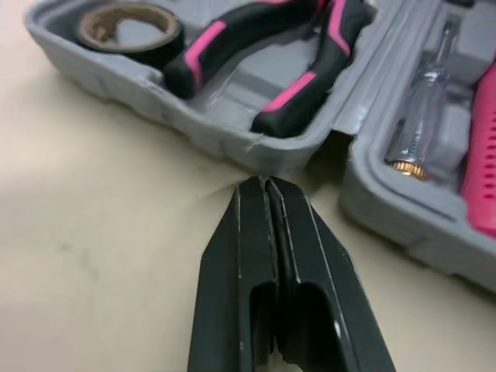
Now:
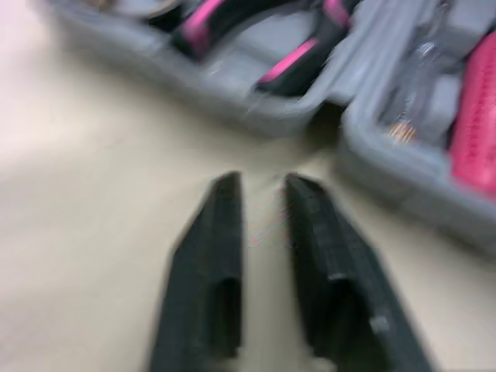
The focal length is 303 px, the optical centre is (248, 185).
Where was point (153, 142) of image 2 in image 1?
[141, 212]
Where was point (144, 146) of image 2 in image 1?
[131, 217]
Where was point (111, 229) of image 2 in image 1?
[99, 335]
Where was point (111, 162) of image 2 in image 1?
[93, 242]
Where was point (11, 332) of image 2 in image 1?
out of view
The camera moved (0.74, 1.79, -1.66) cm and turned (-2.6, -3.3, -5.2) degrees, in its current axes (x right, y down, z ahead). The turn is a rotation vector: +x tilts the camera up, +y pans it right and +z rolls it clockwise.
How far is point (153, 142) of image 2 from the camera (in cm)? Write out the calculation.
In image 1: (141, 212)
Lens distortion: small
Corrected for the turn = (141, 212) rotated by (2.6, 3.3, 5.2) degrees = (159, 189)
Shift in y = 189 - 142 = 47 px
Pixels from centre = 189 - 185 = 4 px
Depth = (focal length * move down - pixels from centre * move ahead) / shift = (303 * 1.79 - 4 * (-1.66)) / 47 = (542.37 - (-6.64)) / 47 = 549.01 / 47 = 11.7 cm
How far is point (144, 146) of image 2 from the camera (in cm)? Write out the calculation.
In image 1: (131, 217)
Lens distortion: small
Corrected for the turn = (131, 217) rotated by (2.6, 3.3, 5.2) degrees = (149, 193)
Shift in y = 193 - 146 = 47 px
Pixels from centre = 193 - 185 = 8 px
Depth = (focal length * move down - pixels from centre * move ahead) / shift = (303 * 1.79 - 8 * (-1.66)) / 47 = (542.37 - (-13.28)) / 47 = 555.65 / 47 = 11.8 cm
